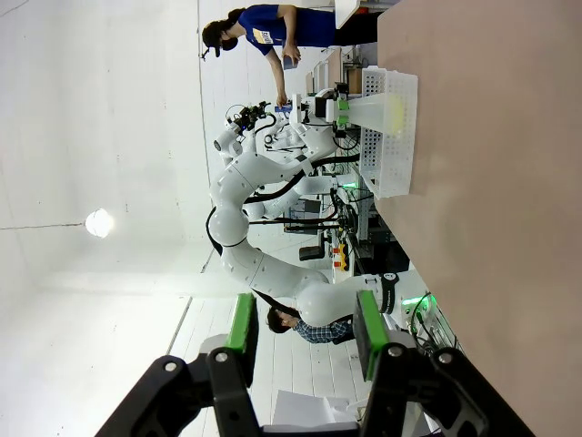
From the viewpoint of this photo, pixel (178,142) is 3.999 m away.
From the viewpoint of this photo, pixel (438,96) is 0.524 m away.
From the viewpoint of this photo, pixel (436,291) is 0.592 m away.
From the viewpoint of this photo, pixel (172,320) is 3.152 m away.
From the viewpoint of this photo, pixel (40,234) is 3.544 m away.
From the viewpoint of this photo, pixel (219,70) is 3.660 m away.
